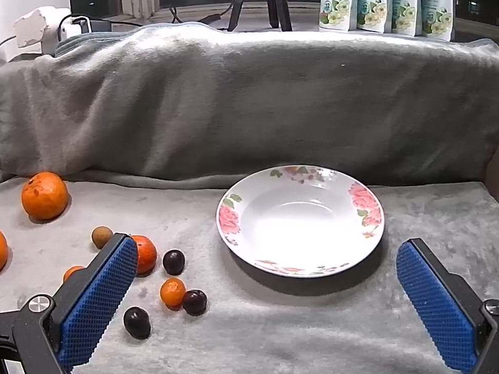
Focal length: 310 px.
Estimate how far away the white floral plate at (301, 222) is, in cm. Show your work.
True size ≈ 17.5 cm
Opposite edges: (216, 221), (383, 221)
Size in pixels = 383 − 216 = 167 px
Depth = focal length × true size ÷ size in pixels = 310 × 17.5 ÷ 167 = 32.5 cm
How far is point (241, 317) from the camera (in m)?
0.244
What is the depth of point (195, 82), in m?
0.360
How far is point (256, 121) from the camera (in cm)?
37.9
